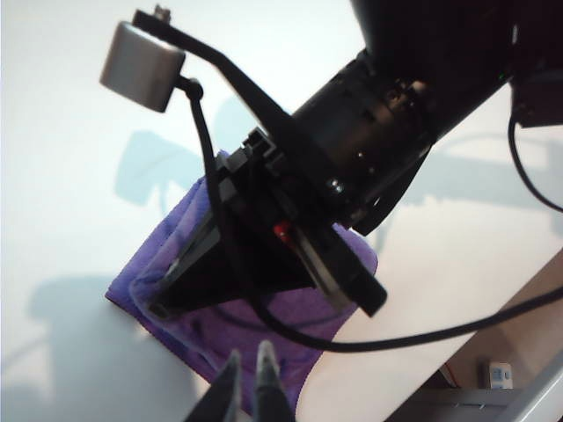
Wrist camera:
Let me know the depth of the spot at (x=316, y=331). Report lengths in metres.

The depth is 0.30 metres.

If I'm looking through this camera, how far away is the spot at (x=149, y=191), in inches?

Looks like 12 inches.

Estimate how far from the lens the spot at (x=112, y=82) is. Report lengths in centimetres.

15 centimetres.

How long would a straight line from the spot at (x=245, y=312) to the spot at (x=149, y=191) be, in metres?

Just about 0.12 metres.

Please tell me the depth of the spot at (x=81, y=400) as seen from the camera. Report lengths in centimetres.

I'd say 27 centimetres.

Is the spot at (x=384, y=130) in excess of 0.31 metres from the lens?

no

